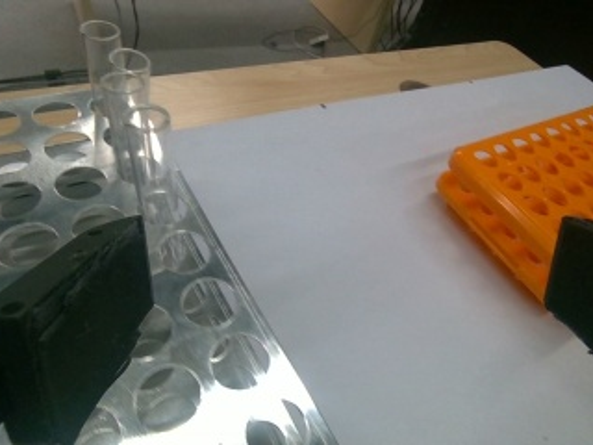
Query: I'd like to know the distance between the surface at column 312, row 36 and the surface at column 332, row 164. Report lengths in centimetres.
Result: 180.6 centimetres.
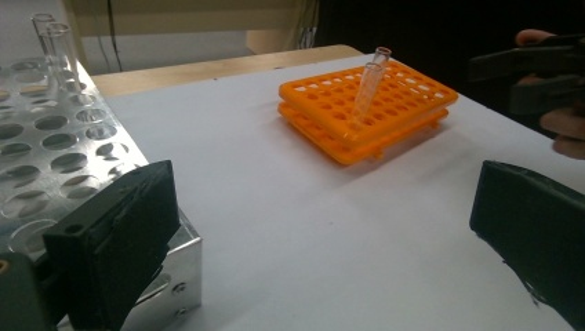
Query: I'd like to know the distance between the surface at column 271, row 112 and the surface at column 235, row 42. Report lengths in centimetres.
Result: 224.6 centimetres.
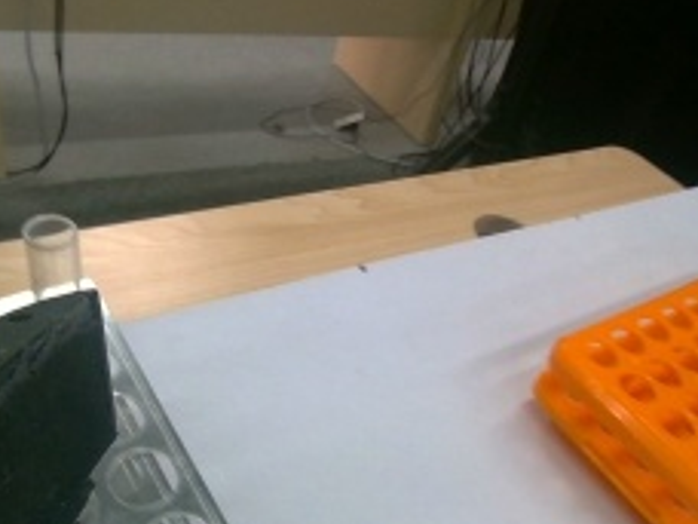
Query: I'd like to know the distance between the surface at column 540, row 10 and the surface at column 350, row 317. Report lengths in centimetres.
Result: 126.8 centimetres.
